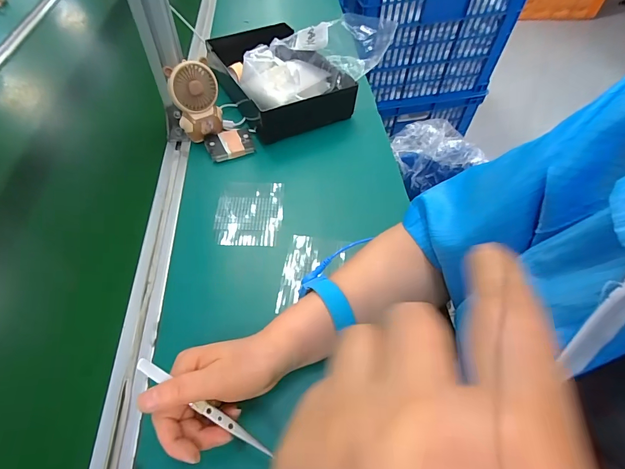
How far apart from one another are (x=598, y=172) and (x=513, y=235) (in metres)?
0.061

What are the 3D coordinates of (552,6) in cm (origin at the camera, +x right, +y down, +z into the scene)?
(137.7, -133.0, 226.1)

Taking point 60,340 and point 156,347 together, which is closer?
point 156,347

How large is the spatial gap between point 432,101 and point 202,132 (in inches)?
35.92

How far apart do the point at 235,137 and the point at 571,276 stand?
437 millimetres

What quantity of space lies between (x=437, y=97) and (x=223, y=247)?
40.17 inches

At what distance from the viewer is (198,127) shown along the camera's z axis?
0.501 meters

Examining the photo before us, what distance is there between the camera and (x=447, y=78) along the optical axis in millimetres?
1149

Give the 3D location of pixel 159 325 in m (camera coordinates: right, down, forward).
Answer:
(-0.162, 0.095, 0.358)

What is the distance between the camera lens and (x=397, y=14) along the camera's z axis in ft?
3.171

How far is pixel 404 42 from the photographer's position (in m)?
1.027

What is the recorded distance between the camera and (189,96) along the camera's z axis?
48.2cm

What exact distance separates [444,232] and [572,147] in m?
0.109

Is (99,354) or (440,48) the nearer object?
(99,354)

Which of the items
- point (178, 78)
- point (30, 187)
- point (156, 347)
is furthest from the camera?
point (30, 187)

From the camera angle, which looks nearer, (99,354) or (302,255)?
(302,255)

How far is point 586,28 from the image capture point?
226.3cm

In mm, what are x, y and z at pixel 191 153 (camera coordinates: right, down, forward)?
(-183, -122, 519)

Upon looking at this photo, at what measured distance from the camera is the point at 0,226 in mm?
585

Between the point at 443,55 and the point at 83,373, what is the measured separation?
1219 millimetres

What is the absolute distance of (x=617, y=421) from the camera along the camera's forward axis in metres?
0.187

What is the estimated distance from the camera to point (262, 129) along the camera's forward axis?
548 mm

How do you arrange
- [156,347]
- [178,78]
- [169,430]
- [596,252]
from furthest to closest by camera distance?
[178,78], [156,347], [169,430], [596,252]
